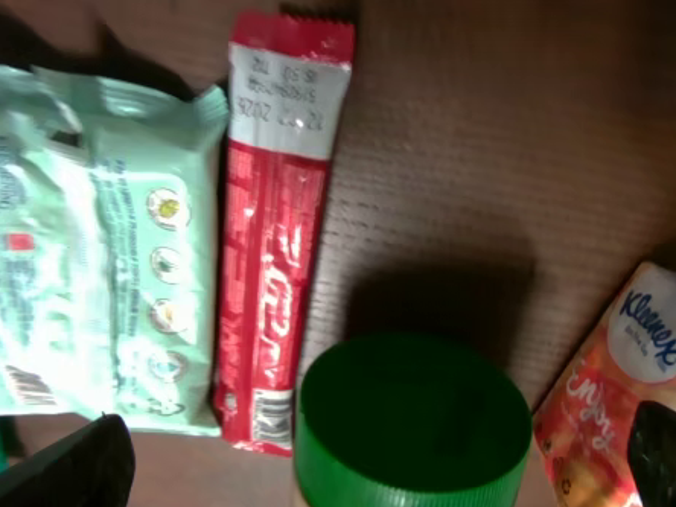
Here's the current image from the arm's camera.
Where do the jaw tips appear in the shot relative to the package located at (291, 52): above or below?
below
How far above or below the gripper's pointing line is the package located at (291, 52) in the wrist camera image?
up 70 millimetres
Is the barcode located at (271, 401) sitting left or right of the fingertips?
left
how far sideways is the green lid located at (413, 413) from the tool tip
right 12 millimetres
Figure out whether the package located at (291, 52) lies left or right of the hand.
left
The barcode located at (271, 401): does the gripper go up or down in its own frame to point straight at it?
down
